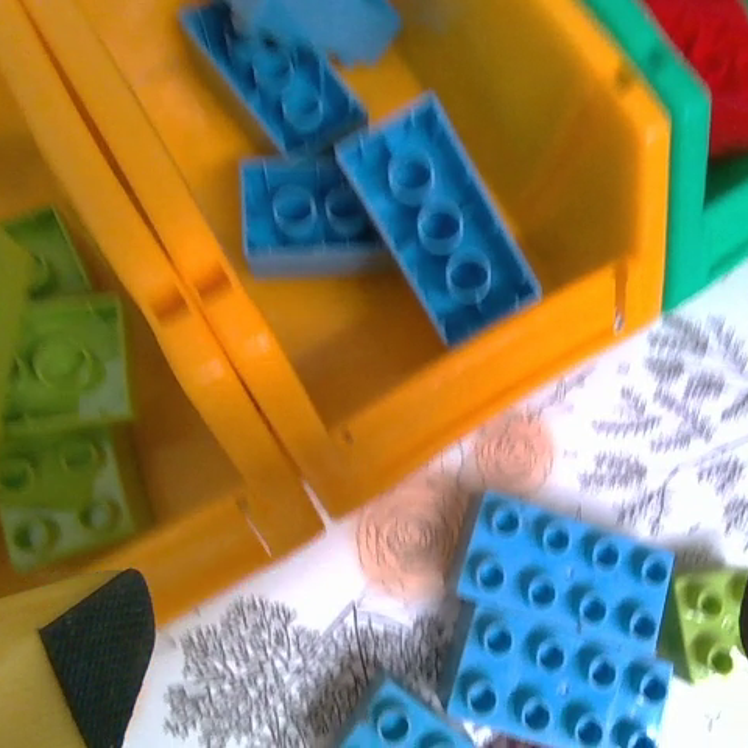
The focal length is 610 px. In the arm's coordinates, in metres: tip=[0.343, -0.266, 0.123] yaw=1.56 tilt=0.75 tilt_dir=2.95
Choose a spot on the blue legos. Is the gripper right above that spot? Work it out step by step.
Blue legos: pixel (561, 638)
Where the gripper would land: (389, 572)
Offset right in the image ≈ 0.049 m
Offset up in the image ≈ -0.018 m
Image right, in the arm's axes = (cos(yaw), sin(yaw)) = (cos(1.56), sin(1.56)) = (0.011, 1.000)
Image up, in the arm's axes = (-sin(yaw), cos(yaw)) = (-1.000, 0.011)
Move = offset right · image right + offset up · image up = 0.049 · (0.011, 1.000) + (-0.018) · (-1.000, 0.011) = (0.019, 0.049) m
New position = tip + move = (0.343, -0.266) + (0.019, 0.049) = (0.362, -0.217) m
Length of the move = √(0.019² + 0.049²) = 0.053 m
Lined up (within 0.02 m)? 0.053 ≥ 0.02, so no
